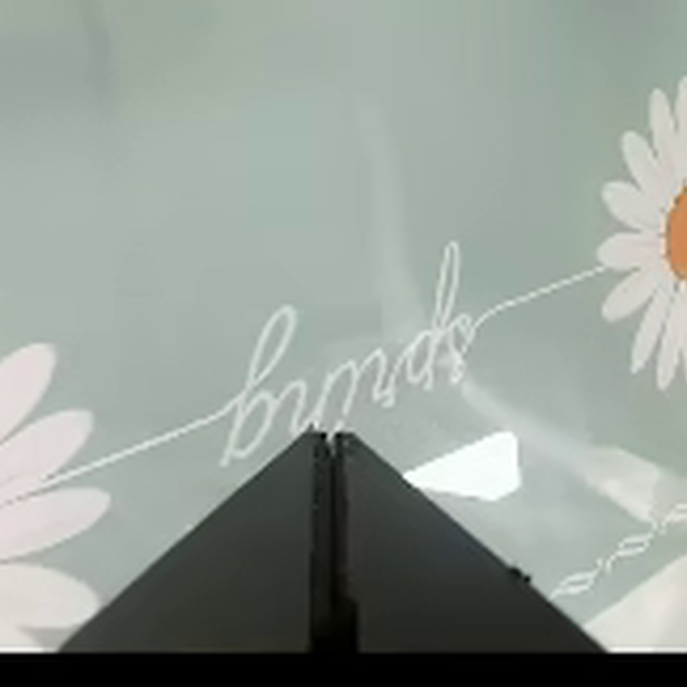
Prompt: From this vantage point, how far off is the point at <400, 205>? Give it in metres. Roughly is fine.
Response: 0.30m

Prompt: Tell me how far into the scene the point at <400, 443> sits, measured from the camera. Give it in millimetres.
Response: 310mm

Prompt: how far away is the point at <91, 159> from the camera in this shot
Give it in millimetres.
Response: 235mm

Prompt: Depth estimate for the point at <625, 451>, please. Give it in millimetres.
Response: 385mm

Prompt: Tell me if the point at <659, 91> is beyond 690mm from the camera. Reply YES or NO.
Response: NO

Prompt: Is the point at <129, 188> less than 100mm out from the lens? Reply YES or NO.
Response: NO

